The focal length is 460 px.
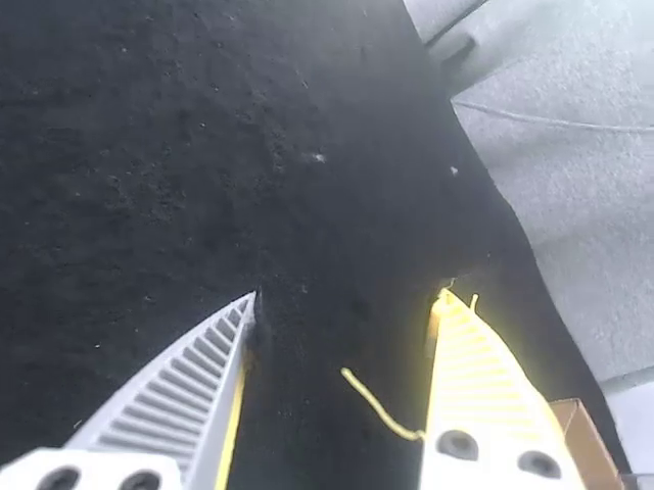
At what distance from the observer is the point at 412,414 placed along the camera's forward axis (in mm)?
245

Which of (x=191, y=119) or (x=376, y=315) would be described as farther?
(x=376, y=315)

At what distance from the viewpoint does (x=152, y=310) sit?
166mm

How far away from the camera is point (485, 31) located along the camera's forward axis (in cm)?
49.4

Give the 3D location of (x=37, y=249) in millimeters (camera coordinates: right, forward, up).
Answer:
(-88, 148, -4)

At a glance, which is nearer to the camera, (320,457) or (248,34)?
(320,457)

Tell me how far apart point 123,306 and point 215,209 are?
0.189 ft

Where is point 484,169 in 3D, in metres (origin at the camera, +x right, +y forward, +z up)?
(0.153, 0.421, 0.062)

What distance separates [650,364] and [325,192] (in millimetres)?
471

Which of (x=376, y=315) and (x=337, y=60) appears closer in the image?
(x=376, y=315)

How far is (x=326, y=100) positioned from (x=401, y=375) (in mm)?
168

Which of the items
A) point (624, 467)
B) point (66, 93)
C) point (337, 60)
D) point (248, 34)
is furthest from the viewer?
point (624, 467)

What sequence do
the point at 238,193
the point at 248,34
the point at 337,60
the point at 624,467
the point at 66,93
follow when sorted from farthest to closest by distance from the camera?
the point at 624,467, the point at 337,60, the point at 248,34, the point at 238,193, the point at 66,93

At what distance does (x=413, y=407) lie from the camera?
0.25 metres

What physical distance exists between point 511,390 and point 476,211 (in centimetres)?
30.5

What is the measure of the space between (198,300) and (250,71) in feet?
0.43

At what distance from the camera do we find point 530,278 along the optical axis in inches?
15.98

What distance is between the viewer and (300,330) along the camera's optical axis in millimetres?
210

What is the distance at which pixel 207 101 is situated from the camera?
0.22 metres

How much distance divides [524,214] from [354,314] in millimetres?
357

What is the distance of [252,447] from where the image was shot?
0.574ft

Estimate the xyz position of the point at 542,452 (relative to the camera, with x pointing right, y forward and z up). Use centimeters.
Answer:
(3.7, 7.6, -3.5)

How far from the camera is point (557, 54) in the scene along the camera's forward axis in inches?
18.22
